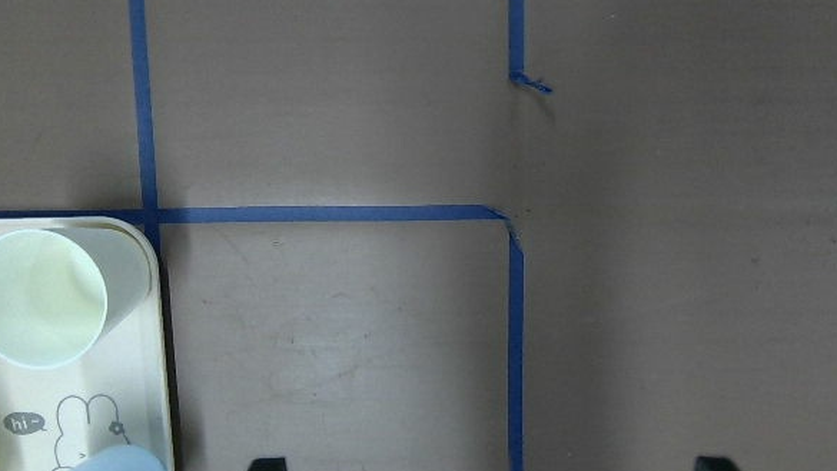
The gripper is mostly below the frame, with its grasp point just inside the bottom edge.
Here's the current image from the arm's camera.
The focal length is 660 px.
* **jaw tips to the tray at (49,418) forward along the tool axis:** 281 mm.
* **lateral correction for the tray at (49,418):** Left.
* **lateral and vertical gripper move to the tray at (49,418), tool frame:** Left 286 mm, down 103 mm.
